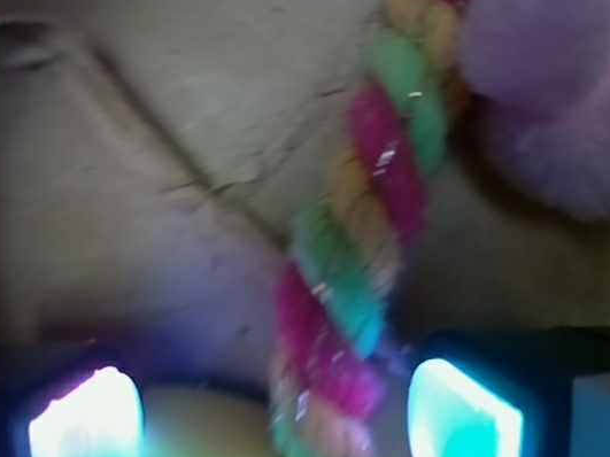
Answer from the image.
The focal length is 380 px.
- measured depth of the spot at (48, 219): 70 mm
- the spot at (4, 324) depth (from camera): 72 mm
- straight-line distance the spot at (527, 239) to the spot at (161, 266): 74 mm
